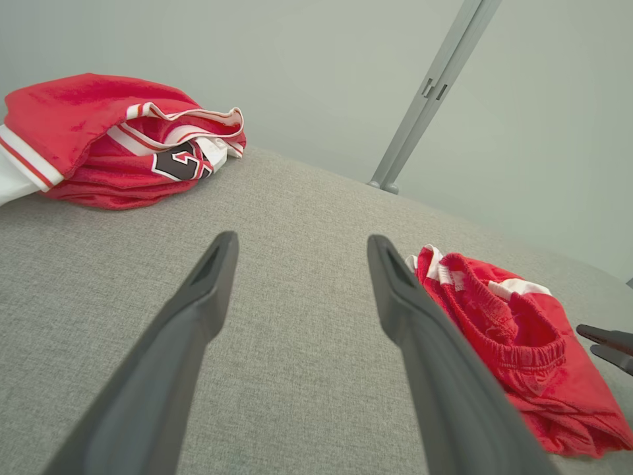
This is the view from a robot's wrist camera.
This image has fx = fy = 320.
how far away is pixel (125, 126) from the camera in this shot
Give it in inches.
9.4 inches
How far is pixel (467, 136) from me, looking through this camera? Give it in inches.
29.5 inches
How far off is pixel (0, 201) from whoever took this picture? Give it in inches.
7.4 inches
What's the straight distance from pixel (558, 131) over to the shorts @ (523, 357)? Give it in inches.
28.7 inches
So how far away from us is the shorts @ (523, 357) in this picture? Give it in inches.
9.2 inches
For this image, determine the depth of pixel (115, 130). Give it in inches.
9.3 inches
